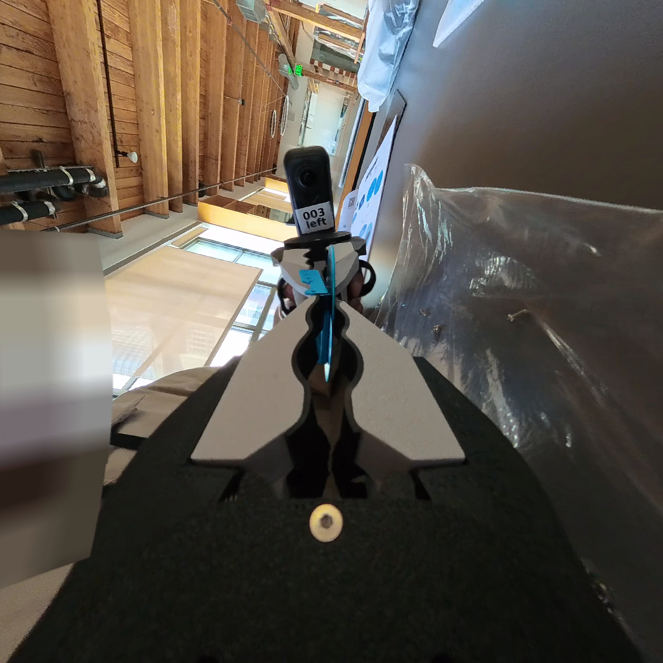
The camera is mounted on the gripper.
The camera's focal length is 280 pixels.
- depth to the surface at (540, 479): 86 mm.
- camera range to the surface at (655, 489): 60 mm.
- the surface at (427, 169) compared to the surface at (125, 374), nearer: The surface at (427, 169).
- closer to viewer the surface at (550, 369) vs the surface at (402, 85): The surface at (550, 369).
